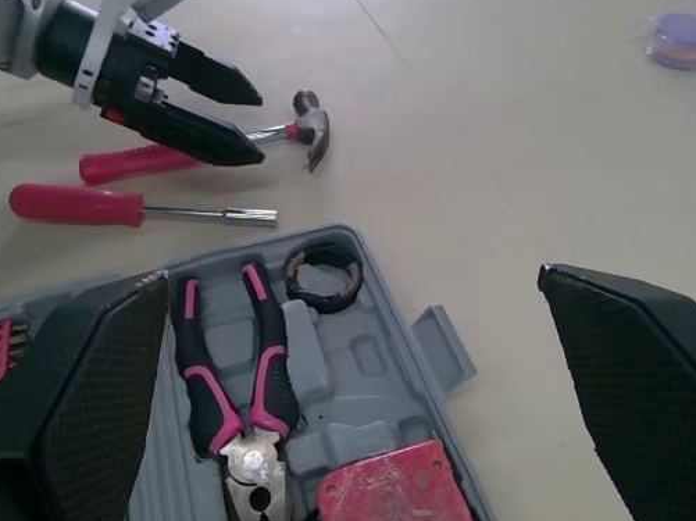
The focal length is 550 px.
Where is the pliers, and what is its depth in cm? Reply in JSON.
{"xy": [256, 480], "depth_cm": 22.5}
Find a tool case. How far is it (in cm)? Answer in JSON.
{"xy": [374, 381], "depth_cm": 26.6}
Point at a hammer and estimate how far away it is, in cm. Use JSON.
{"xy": [102, 167], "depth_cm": 38.8}
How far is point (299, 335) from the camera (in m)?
0.27
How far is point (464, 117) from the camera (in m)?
0.45
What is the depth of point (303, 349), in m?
0.27
